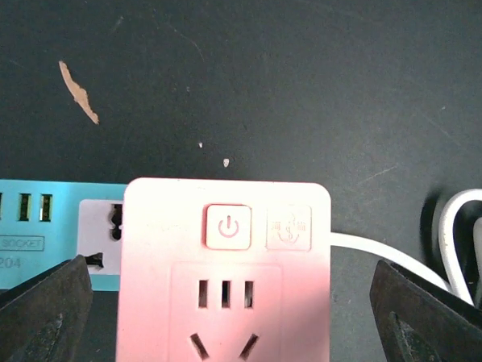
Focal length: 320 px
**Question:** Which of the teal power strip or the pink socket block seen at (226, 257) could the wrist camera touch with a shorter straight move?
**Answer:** The pink socket block

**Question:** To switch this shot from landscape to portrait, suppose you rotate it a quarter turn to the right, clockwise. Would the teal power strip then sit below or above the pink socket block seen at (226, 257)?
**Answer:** Above

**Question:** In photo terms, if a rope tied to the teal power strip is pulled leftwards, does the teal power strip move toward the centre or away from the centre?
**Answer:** Away from the centre

